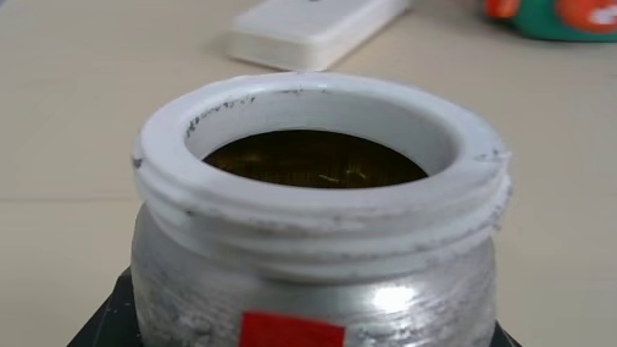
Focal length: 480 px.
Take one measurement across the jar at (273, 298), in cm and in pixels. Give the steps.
True span ≈ 4.5 cm
Endpoints: (135, 298), (494, 298)
Span in the image = 494 - 135 = 359 px
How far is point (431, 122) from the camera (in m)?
0.064
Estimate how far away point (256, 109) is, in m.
0.070
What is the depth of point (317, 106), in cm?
7.1
